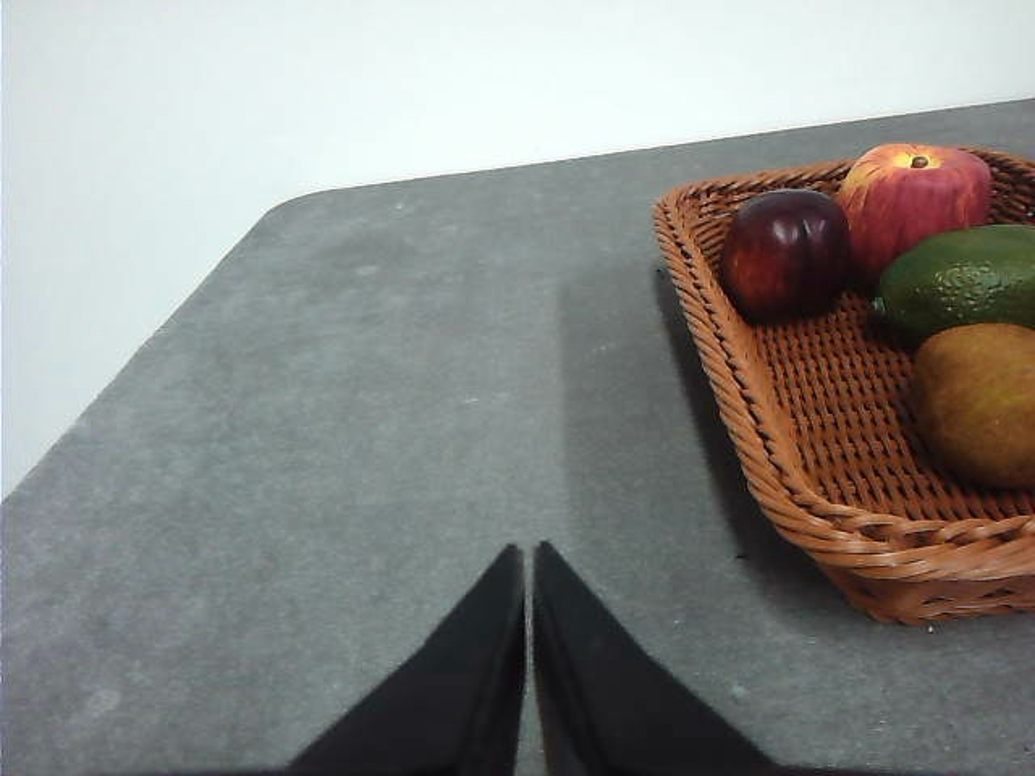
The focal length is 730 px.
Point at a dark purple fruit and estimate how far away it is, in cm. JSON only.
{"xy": [788, 253], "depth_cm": 34.6}
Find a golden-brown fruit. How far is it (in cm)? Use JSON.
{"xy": [980, 401], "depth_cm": 24.0}
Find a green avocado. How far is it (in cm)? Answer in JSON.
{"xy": [964, 280], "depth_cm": 30.6}
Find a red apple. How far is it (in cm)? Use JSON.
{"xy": [916, 191], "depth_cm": 34.1}
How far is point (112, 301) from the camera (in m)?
0.773
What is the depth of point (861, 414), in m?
0.308
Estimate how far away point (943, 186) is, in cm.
33.8
